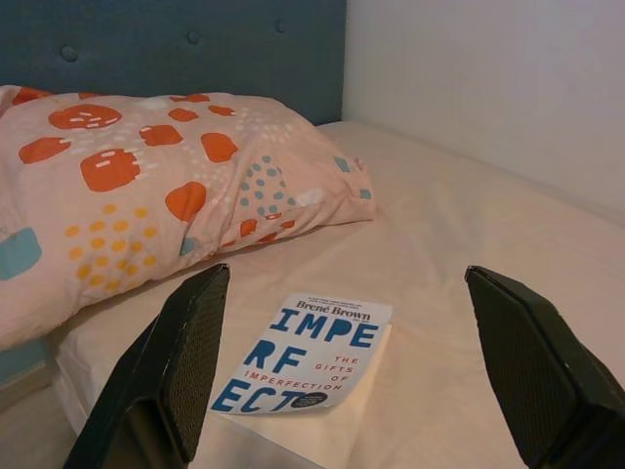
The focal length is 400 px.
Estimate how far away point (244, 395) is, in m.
0.392
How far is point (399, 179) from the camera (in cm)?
82.0
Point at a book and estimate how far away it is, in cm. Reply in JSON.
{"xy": [305, 353], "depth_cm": 43.3}
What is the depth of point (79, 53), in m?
0.617
